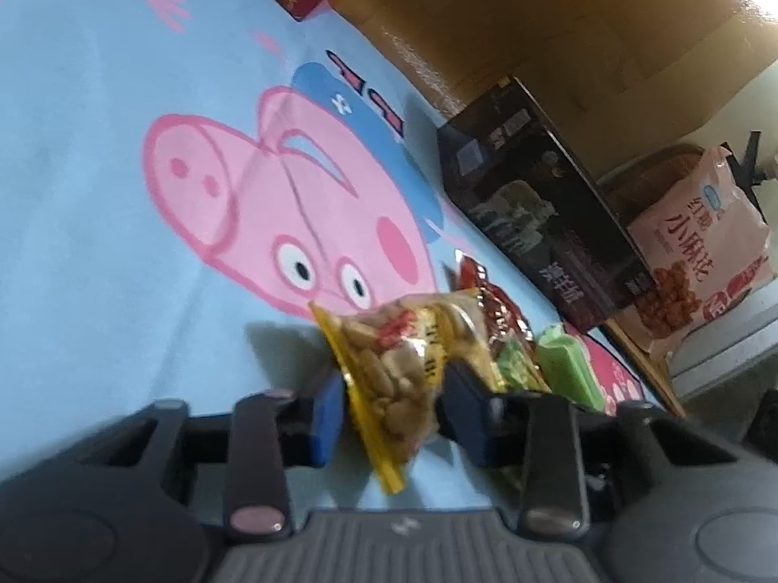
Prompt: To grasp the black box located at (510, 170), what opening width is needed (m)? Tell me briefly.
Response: To grasp the black box located at (510, 170), the gripper must open about 0.085m.

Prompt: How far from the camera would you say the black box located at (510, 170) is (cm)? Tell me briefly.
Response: From the lens, the black box located at (510, 170) is about 33.2cm away.

